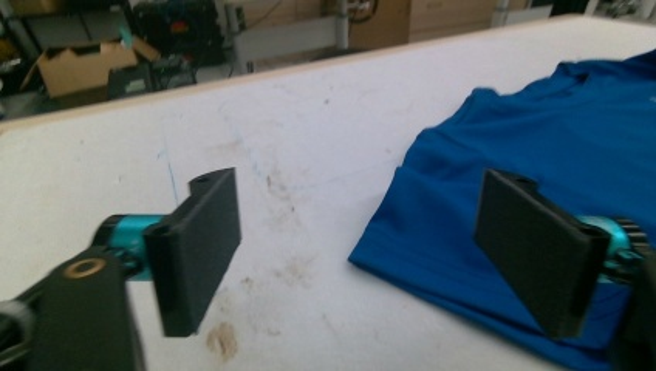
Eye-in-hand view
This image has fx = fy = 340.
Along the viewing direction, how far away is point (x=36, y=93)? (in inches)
77.9 in

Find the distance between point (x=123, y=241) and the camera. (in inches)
3.0 in

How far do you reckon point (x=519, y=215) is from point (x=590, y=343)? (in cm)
8.0 cm

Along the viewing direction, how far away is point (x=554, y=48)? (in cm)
41.9 cm

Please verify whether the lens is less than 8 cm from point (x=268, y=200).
Nope

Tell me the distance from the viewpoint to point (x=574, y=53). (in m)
0.402 m

